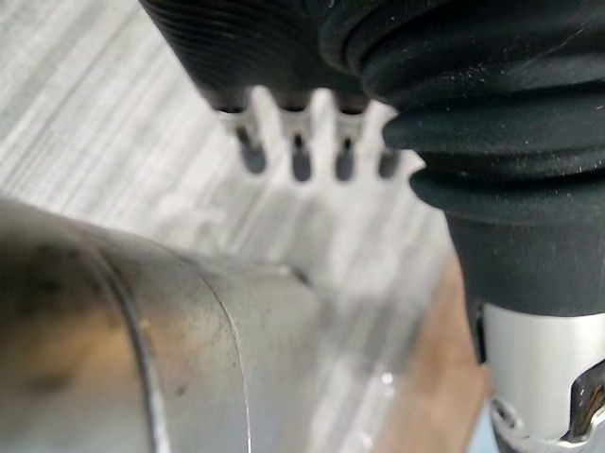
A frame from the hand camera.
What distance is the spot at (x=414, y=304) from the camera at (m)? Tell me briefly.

That's 0.561 metres.

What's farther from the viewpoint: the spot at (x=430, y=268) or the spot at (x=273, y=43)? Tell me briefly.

It's the spot at (x=430, y=268).

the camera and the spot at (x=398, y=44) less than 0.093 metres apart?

yes

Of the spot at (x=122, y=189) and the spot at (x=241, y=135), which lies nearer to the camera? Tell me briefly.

The spot at (x=241, y=135) is nearer.

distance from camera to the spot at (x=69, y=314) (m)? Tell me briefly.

I'd say 0.090 metres.

